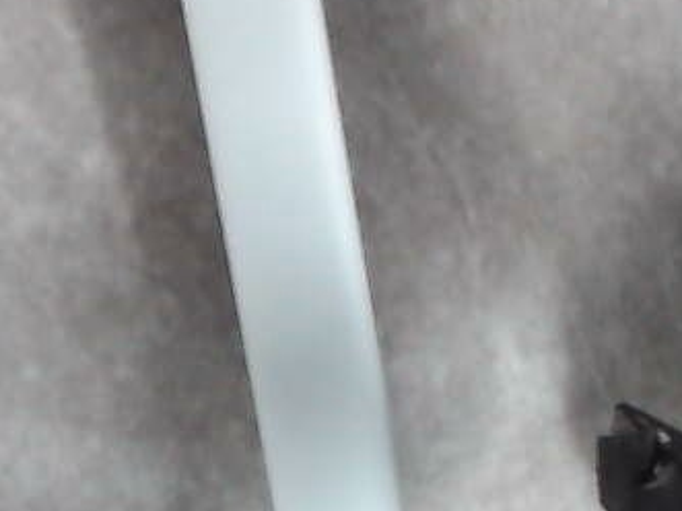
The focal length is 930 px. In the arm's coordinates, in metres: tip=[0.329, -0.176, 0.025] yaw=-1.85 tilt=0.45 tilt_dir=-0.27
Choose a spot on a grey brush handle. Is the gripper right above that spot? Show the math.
Grey brush handle: at (289, 293)
Spot straight below the gripper: (293, 439)
Error right in the image: about -0.001 m
Error up in the image: about 0.021 m
Image right, in the arm's axes = (cos(yaw), sin(yaw)) = (cos(-1.85), sin(-1.85)) = (-0.276, -0.961)
Image up, in the arm's axes = (-sin(yaw), cos(yaw)) = (0.961, -0.276)
Move = error right * image right + error up * image up = -0.001 * (-0.276, -0.961) + 0.021 * (0.961, -0.276) = (0.020, -0.005) m
Target = tip + move = (0.329, -0.176) + (0.020, -0.005) = (0.349, -0.181) m
Distance to move = sqrt(0.020^2 + (-0.005)^2) = 0.021 m
Lined up (within 0.02 m)? 0.021 >= 0.02, so no
